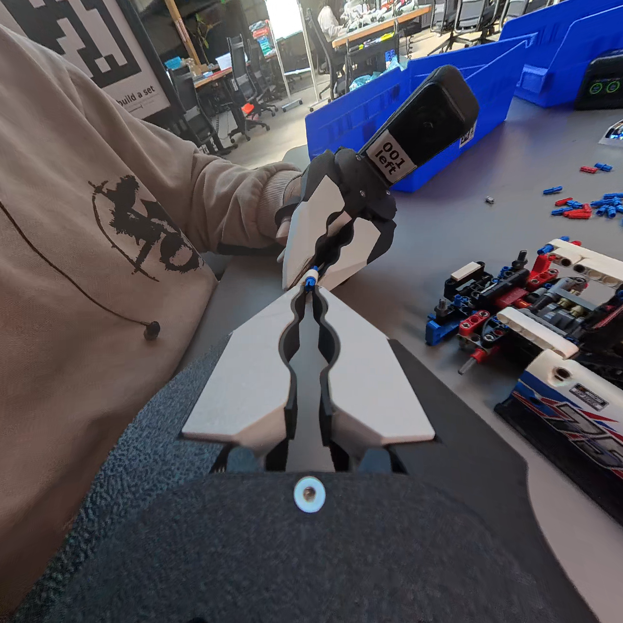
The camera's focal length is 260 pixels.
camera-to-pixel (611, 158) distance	12.0in.
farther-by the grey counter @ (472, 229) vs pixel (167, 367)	1.5in.
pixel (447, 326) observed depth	8.2in.
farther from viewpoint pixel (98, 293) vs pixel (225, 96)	Pixel (225, 96).
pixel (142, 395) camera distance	9.0in.
